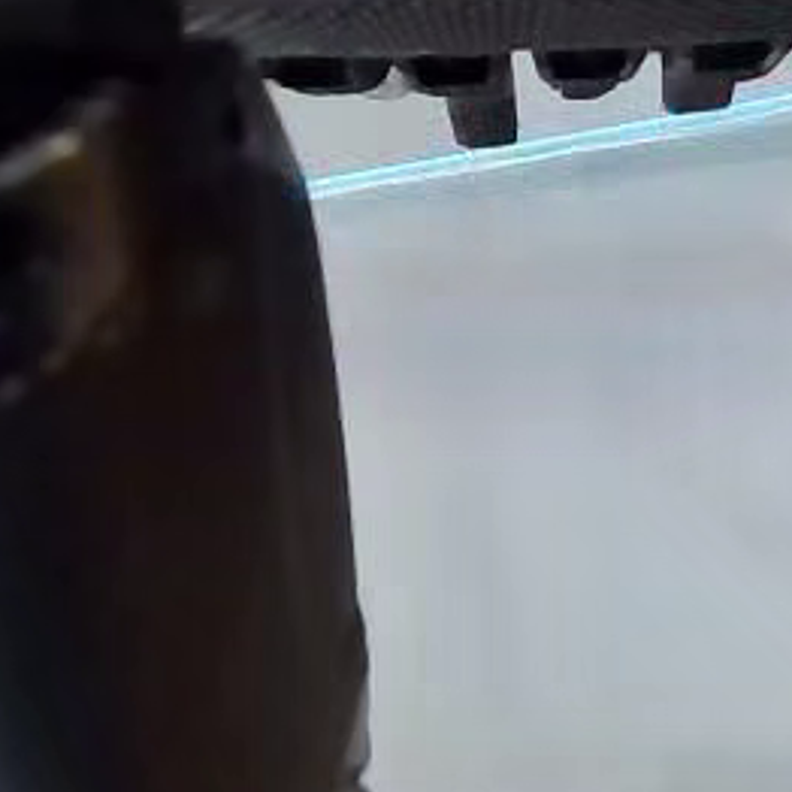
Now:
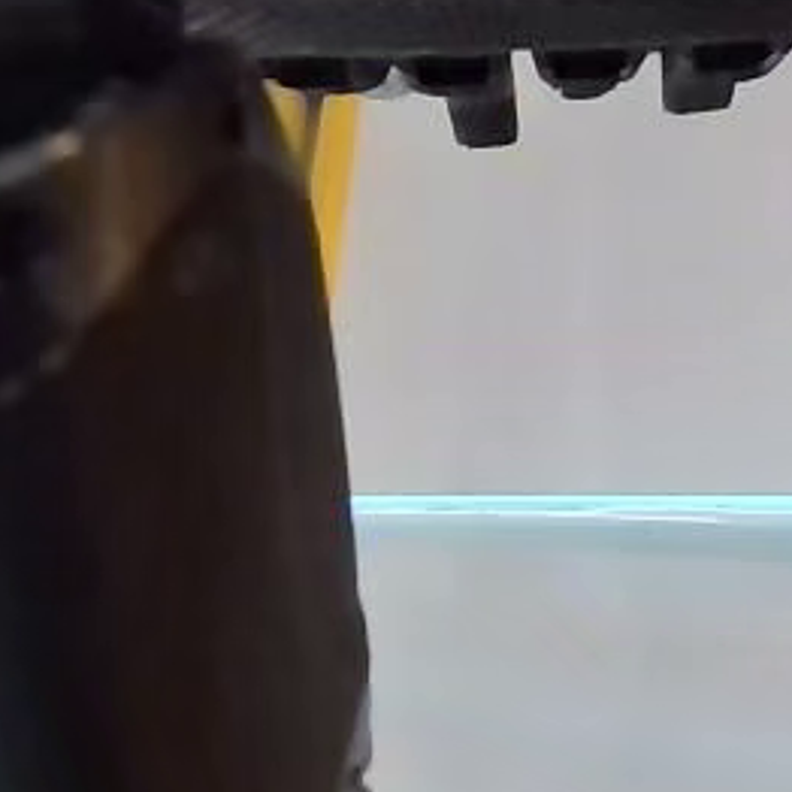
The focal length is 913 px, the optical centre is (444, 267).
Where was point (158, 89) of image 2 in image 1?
on the gripper
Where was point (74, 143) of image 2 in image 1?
on the gripper
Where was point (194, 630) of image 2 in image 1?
on the gripper
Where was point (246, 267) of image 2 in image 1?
on the gripper
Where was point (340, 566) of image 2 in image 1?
on the gripper
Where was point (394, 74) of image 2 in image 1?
on the gripper
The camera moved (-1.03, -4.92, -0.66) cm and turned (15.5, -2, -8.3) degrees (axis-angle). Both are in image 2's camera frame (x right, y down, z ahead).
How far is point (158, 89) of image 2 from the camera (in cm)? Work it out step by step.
Match in image 1: it moves with the camera, so can't triangulate
Estimated depth ≈ 5.9 cm
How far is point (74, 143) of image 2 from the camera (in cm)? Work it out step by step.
Match in image 1: it moves with the camera, so can't triangulate
Estimated depth ≈ 5.1 cm
